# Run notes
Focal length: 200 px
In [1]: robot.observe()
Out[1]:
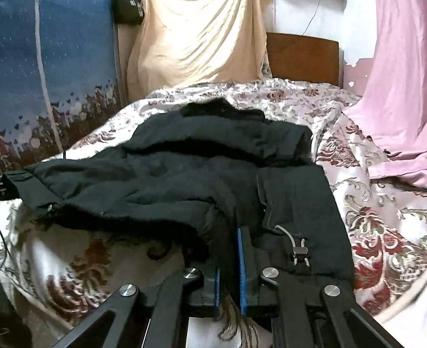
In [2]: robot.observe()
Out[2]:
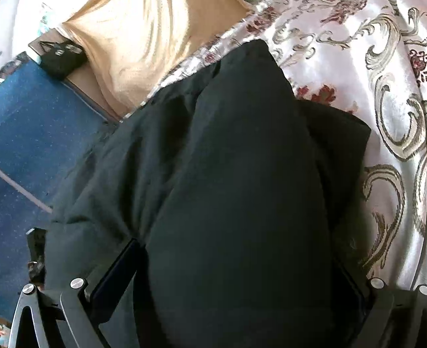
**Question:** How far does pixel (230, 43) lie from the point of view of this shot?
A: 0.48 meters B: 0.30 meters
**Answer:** A: 0.48 meters

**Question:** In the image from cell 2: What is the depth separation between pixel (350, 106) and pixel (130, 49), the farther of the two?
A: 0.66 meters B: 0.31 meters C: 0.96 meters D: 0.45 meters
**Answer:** C: 0.96 meters

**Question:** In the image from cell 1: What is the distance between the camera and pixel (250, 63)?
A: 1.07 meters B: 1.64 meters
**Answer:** B: 1.64 meters

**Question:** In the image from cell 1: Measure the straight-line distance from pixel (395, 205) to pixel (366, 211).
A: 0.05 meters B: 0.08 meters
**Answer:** B: 0.08 meters

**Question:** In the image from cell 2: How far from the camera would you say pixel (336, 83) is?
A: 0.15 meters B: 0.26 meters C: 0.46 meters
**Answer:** A: 0.15 meters

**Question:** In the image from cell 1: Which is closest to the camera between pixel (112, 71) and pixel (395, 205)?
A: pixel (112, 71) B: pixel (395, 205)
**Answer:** B: pixel (395, 205)

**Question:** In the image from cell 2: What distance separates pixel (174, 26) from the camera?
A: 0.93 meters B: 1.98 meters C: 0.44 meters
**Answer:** A: 0.93 meters

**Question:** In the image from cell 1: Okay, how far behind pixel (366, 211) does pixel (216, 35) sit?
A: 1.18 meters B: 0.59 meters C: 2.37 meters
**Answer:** A: 1.18 meters

